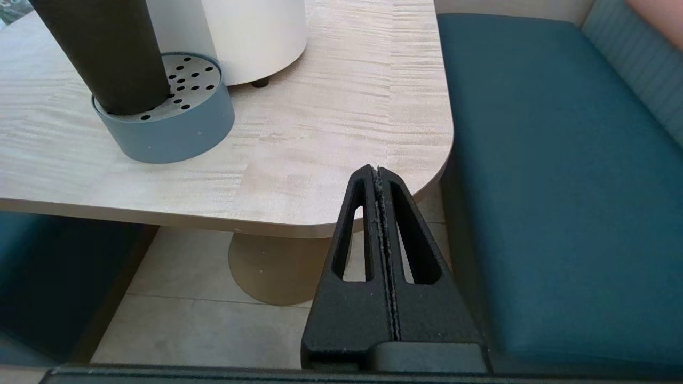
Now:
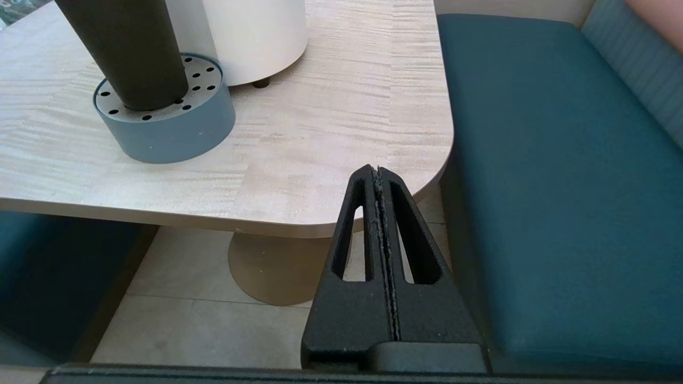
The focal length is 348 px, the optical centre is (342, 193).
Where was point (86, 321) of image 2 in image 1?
[86, 321]
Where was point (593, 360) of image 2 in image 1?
[594, 360]
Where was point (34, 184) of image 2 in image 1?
[33, 184]
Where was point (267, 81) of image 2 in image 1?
[266, 80]
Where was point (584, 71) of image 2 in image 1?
[584, 71]
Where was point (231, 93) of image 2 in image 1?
[231, 92]
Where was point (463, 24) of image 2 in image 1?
[464, 23]
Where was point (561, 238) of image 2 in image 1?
[561, 238]
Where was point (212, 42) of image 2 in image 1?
[211, 42]
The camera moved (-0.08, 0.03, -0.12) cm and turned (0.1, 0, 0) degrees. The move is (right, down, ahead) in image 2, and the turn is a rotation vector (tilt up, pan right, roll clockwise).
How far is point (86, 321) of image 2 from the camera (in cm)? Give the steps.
In image 1: (86, 321)
Lens distortion: small
Corrected for the turn = (86, 321) rotated by (-0.1, 0, 0) degrees = (86, 322)
Shift in y = 322 - 321 = 1 px, too small to triangulate
Depth ≈ 85.8 cm
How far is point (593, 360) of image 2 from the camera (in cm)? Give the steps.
In image 1: (594, 360)
Lens distortion: small
Corrected for the turn = (594, 360) rotated by (-0.1, 0, 0) degrees = (594, 361)
Shift in x = 594 - 593 = 1 px, too small to triangulate
Depth ≈ 51.8 cm
